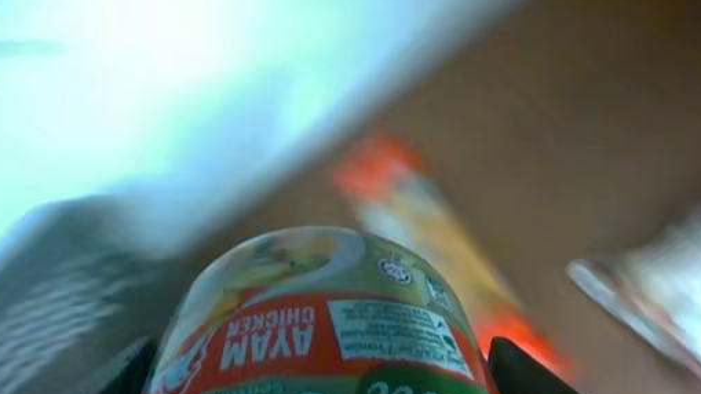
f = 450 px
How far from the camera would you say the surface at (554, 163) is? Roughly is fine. 0.45 meters
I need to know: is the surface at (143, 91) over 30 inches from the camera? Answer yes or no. No
